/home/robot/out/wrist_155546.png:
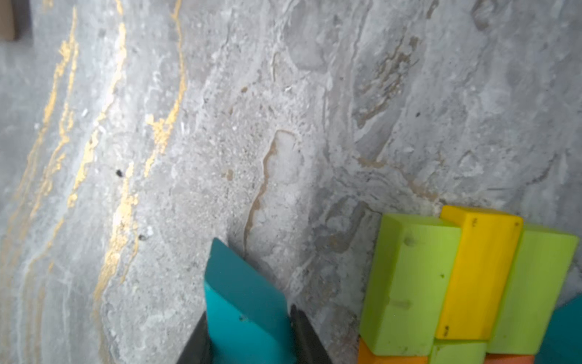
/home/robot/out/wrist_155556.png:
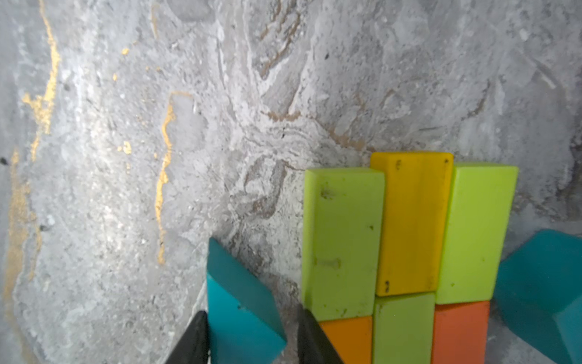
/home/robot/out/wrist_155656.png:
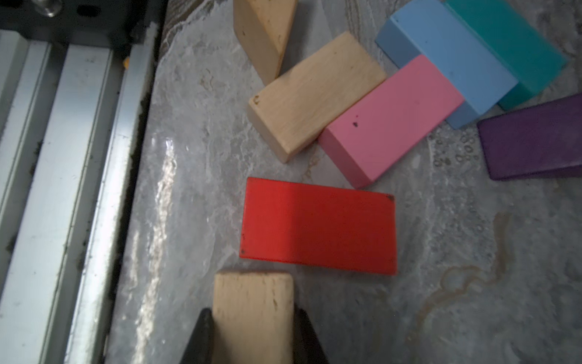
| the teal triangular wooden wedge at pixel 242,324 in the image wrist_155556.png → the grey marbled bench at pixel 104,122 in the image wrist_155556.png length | 8.6 centimetres |
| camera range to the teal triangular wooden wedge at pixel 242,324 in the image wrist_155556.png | 8.4 centimetres |
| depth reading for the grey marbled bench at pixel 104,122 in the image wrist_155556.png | 8.5 centimetres |
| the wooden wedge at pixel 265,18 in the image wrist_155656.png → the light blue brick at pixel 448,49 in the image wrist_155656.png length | 9.0 centimetres |
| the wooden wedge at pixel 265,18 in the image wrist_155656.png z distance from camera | 10.1 centimetres |
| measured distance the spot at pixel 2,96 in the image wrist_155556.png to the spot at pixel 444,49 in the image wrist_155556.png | 17.7 centimetres |
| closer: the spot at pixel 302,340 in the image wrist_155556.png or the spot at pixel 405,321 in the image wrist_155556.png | The spot at pixel 302,340 in the image wrist_155556.png |
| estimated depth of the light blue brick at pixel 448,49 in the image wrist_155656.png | 13.1 centimetres |
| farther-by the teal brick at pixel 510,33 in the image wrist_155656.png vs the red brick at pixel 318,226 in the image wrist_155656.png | 4.1 centimetres |
